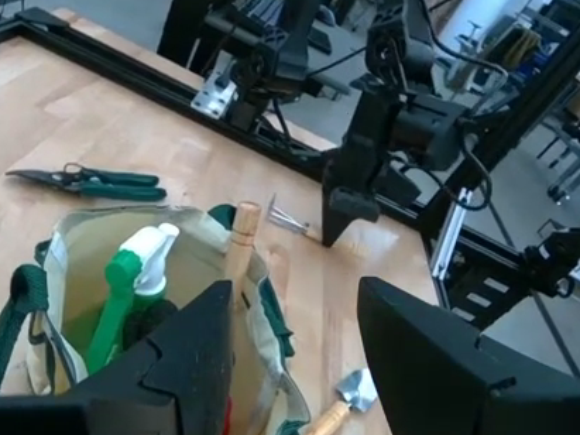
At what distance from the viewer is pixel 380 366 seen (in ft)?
0.307

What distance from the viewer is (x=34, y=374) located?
0.294 metres

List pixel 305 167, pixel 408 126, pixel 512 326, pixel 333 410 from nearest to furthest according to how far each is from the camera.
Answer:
1. pixel 333 410
2. pixel 408 126
3. pixel 305 167
4. pixel 512 326

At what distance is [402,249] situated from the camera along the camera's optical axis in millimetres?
726

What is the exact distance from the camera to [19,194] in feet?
1.412

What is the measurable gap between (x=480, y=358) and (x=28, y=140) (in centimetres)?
54.5

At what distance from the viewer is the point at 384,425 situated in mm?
446

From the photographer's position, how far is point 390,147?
1.759ft

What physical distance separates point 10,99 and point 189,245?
0.380 m

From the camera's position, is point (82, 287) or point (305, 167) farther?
point (305, 167)

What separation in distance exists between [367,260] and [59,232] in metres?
0.473

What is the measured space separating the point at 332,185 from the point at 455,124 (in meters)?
0.157

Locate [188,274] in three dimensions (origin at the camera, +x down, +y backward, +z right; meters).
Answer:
(0.041, -0.326, -0.074)

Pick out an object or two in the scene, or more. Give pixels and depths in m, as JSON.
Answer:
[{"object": "green spray bottle", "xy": [131, 293], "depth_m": 0.230}, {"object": "wooden handle", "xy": [246, 232], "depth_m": 0.301}]

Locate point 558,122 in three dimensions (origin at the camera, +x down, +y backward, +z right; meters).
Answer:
(-1.011, -5.062, 2.827)

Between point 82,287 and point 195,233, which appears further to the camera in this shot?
point 195,233

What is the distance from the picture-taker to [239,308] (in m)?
0.308

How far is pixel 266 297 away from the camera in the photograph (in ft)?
0.957
